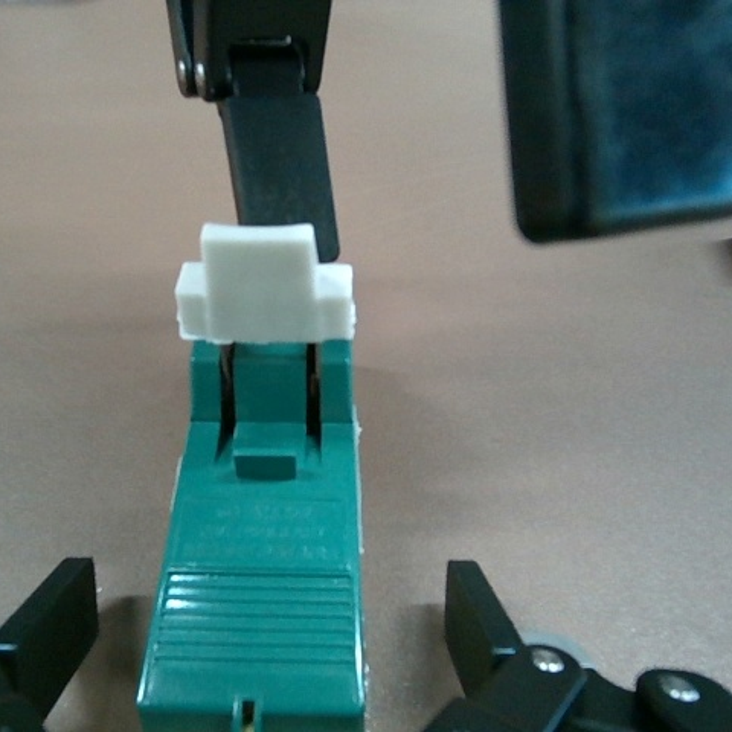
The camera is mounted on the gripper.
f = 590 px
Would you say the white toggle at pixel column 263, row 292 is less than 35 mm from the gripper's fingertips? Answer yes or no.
No.
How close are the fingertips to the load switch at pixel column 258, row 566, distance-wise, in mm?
46 mm.
